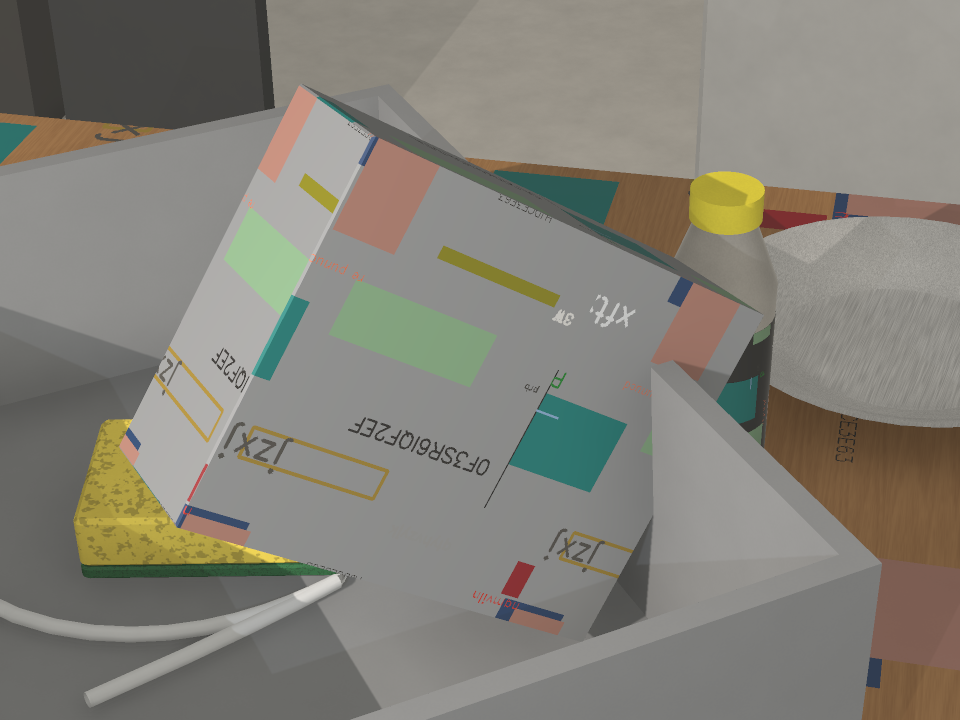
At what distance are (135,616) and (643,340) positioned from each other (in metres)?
0.24

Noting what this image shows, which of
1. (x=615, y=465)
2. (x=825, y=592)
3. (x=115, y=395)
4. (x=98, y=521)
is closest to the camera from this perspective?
(x=825, y=592)

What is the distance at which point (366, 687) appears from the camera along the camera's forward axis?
2.347ft

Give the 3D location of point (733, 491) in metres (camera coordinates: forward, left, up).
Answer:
(0.651, -0.088, -0.046)

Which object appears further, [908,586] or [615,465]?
[908,586]

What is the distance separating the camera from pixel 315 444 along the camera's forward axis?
0.63 m

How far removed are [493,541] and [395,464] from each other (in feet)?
0.19

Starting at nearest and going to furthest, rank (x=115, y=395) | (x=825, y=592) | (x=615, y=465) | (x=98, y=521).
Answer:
(x=825, y=592) < (x=615, y=465) < (x=98, y=521) < (x=115, y=395)

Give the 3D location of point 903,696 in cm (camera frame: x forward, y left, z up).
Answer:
(71.1, -16.1, -12.8)

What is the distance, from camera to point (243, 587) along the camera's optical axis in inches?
30.15

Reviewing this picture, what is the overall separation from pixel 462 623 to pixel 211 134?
10.35 inches

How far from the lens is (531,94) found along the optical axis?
268.5 cm

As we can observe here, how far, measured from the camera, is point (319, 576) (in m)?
0.77

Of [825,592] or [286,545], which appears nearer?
[825,592]

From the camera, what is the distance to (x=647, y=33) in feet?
9.38

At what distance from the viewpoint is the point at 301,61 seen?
2.79m

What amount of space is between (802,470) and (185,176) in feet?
1.02

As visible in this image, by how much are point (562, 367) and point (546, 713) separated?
0.495 feet

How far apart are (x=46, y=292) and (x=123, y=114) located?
1.43m

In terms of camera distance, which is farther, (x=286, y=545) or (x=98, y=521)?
(x=98, y=521)

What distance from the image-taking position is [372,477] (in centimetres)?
64.7

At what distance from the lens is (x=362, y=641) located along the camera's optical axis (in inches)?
29.03

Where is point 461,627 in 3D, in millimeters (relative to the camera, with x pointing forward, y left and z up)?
(743, 7, -106)
